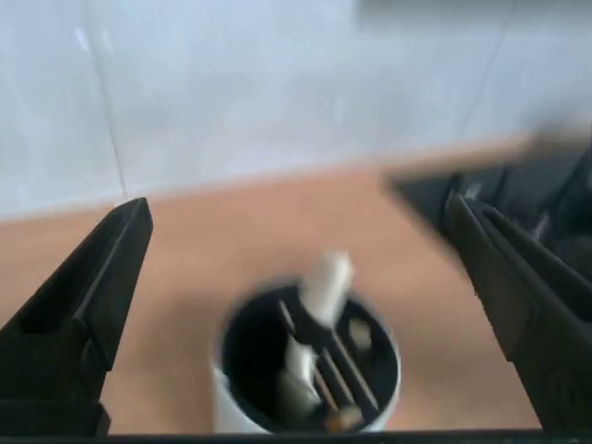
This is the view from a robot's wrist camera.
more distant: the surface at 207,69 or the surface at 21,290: The surface at 207,69
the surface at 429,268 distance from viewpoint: 29.7 in
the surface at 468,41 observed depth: 31.3 in
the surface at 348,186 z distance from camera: 35.8 in
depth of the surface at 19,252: 23.8 in
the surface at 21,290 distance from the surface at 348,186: 25.6 in
